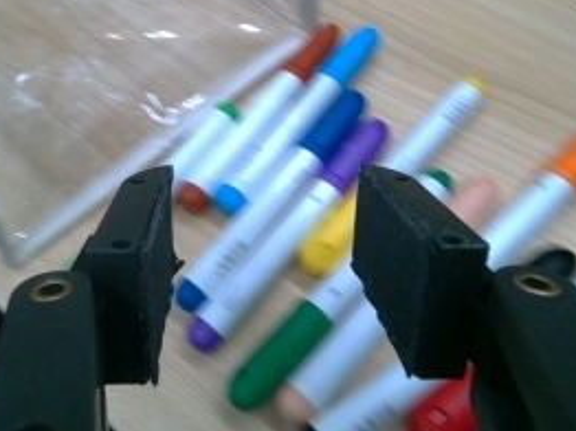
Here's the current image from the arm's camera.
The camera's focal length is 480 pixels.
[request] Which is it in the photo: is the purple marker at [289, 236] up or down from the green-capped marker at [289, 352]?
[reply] up
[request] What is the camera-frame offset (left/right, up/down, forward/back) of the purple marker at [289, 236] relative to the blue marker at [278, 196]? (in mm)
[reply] right by 4, down by 16, back by 10
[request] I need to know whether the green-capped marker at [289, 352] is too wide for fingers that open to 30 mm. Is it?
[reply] No
